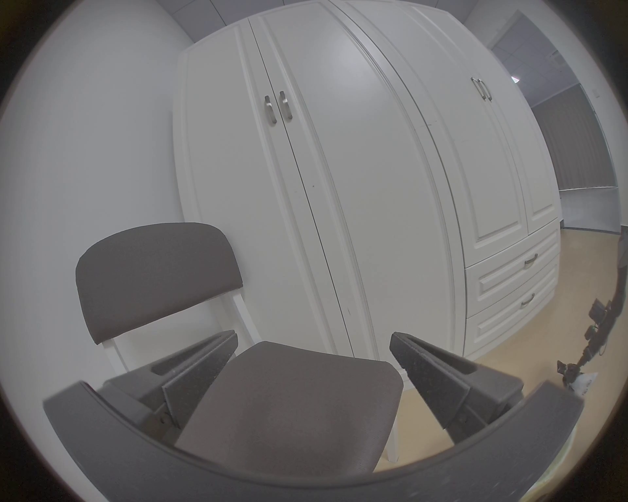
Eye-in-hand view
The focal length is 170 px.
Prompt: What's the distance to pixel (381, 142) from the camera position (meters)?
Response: 0.383 m

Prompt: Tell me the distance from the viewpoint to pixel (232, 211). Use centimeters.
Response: 44.2 cm

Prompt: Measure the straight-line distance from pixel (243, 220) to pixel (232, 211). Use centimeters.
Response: 4.4 cm

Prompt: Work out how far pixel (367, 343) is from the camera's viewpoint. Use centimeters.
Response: 46.1 cm

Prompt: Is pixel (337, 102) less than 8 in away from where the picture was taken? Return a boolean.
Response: False

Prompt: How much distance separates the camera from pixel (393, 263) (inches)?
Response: 16.7 in

